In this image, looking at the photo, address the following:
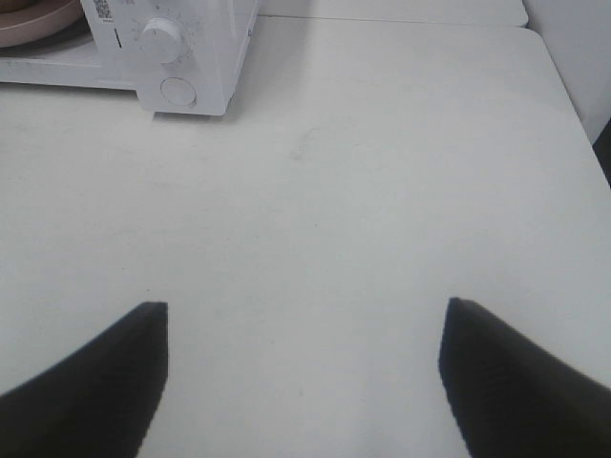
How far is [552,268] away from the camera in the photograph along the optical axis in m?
0.416

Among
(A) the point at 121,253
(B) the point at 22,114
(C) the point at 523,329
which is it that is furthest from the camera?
(B) the point at 22,114

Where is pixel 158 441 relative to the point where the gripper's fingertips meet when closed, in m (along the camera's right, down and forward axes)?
(-0.099, 0.125, 0.206)

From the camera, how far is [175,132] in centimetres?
52.7

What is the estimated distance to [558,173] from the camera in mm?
493

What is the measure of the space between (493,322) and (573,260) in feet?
1.229

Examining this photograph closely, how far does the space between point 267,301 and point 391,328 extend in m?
0.102

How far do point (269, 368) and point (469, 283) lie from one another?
0.181 meters

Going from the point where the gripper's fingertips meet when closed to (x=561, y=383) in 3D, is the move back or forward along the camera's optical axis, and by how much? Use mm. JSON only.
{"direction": "back", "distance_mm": 41}

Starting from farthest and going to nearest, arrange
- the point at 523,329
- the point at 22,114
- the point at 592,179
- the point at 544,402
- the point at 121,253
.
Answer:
the point at 22,114, the point at 592,179, the point at 121,253, the point at 523,329, the point at 544,402

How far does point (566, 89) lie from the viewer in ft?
1.952

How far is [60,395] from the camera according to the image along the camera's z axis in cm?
7.5

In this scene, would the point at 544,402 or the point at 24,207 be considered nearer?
the point at 544,402

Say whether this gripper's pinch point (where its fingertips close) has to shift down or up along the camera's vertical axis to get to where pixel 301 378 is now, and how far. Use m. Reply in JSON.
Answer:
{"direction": "down", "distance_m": 0.092}

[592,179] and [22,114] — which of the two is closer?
[592,179]

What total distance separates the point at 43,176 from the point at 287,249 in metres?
0.264

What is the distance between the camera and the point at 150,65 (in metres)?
0.476

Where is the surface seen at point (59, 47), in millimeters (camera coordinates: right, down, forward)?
(-277, -184, 543)

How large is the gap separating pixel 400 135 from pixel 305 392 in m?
0.299

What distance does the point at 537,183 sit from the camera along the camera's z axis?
1.587 ft

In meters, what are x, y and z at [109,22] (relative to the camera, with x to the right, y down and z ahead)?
(-0.181, -0.174, 0.444)

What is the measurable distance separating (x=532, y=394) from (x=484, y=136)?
1.603ft

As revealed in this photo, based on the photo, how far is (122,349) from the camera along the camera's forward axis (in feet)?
0.300

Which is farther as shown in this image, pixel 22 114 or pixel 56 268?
pixel 22 114

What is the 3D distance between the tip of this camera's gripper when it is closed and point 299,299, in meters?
0.277

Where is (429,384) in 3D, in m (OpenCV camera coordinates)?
(0.090, 0.127, 0.351)

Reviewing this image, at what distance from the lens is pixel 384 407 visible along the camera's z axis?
340 mm
